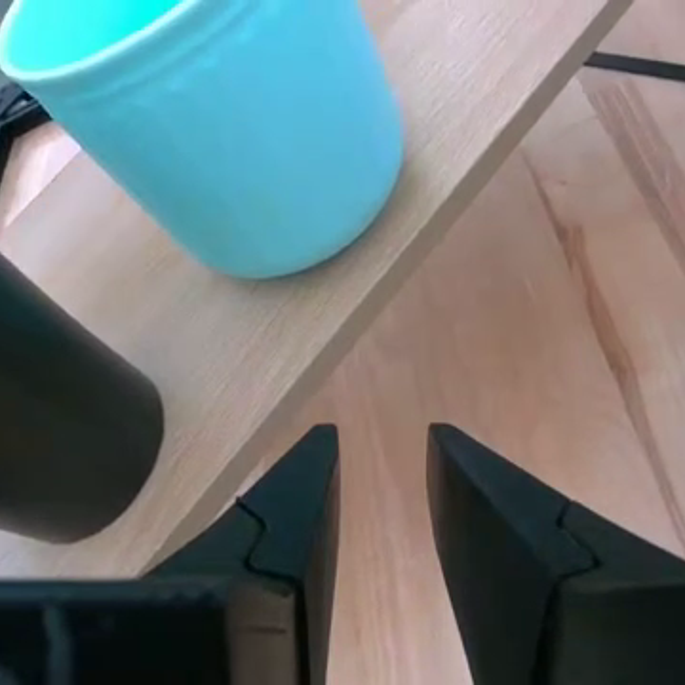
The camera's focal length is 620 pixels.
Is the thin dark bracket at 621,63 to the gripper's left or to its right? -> right
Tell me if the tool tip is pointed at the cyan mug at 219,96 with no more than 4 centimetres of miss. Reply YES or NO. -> NO
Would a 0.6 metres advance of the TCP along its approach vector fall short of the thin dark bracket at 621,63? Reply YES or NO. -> NO
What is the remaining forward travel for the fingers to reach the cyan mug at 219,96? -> 0.047 metres
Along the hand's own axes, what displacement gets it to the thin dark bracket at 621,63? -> right by 0.172 metres, up by 0.093 metres and forward by 0.325 metres
